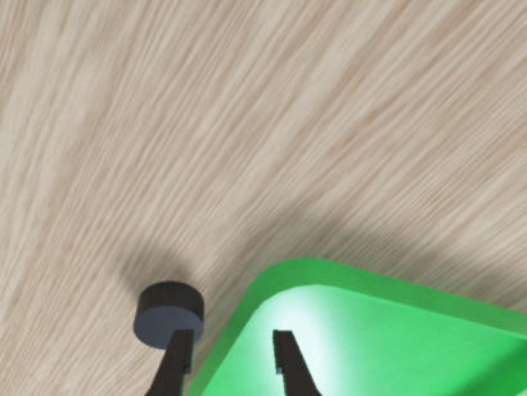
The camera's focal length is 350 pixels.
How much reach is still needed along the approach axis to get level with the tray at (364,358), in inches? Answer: 2.5 inches.
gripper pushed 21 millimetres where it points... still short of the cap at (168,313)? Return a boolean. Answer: True
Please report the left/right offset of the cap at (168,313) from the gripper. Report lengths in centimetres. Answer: 3.5 centimetres to the left.
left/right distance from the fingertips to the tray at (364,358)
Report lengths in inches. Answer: 3.8 inches to the right.
